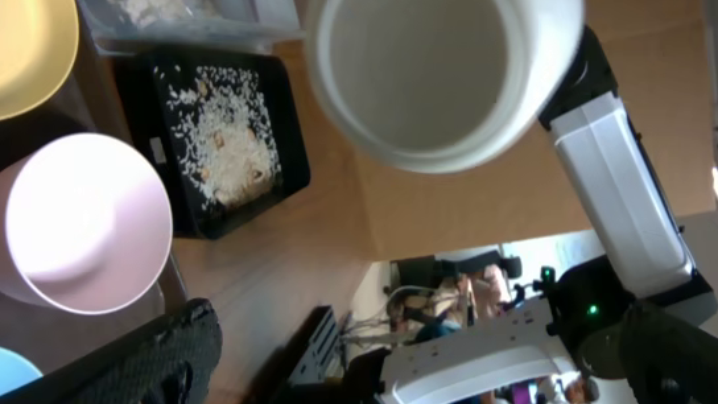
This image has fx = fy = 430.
What lateral offset separates the light blue bowl located at (x=13, y=371) from the gripper's fingertips? -> I'd say 21.3 centimetres left.
If the end effector travels 5 centimetres straight along where it's pointed, does it stop short of the light blue bowl located at (x=13, y=371)? -> yes
Based on the wrist camera, what up or down move of the end effector aligns it with the light blue bowl located at (x=13, y=371)? -> Nudge it 12.2 centimetres down.
